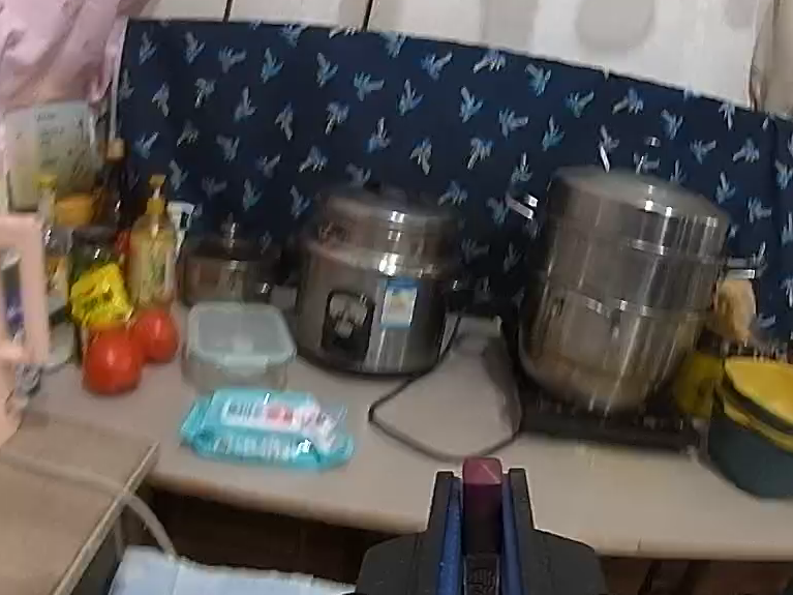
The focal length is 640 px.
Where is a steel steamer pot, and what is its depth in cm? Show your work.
Pixel: (623, 293)
Edge pixels: (621, 171), (621, 410)
Size in pixels = 410 - 171 = 239 px
Physical size ~ 33.8 cm
Depth = focal length * physical size / size in pixels = 640 * 33.8 / 239 = 90.5 cm
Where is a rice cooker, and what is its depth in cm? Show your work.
Pixel: (375, 293)
Edge pixels: (300, 274), (447, 293)
Size in pixels = sqrt((447 - 300)**2 + (293 - 274)**2) = 148 px
Physical size ~ 22.1 cm
Depth = focal length * physical size / size in pixels = 640 * 22.1 / 148 = 95.6 cm
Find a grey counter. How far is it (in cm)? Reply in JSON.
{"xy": [582, 489], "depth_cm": 78.8}
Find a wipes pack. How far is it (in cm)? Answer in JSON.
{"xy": [266, 426], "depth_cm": 69.4}
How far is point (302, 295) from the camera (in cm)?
92.9
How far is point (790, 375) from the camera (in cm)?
95.2
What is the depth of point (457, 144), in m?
1.10
